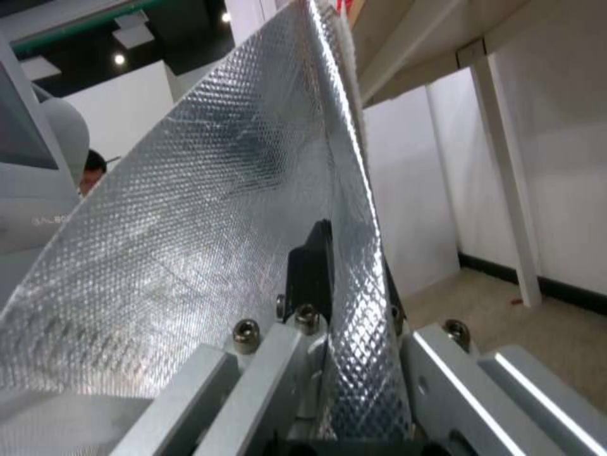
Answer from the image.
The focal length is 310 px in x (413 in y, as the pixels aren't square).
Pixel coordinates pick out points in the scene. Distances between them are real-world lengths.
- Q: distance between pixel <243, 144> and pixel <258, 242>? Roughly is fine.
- 4 cm
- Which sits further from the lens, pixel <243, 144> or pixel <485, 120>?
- pixel <485, 120>
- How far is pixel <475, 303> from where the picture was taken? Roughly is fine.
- 120 cm
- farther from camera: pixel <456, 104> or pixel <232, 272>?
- pixel <456, 104>
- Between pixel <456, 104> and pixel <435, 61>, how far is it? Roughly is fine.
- 49 cm
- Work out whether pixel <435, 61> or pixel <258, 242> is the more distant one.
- pixel <435, 61>
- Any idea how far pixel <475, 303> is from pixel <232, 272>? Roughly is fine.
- 128 cm
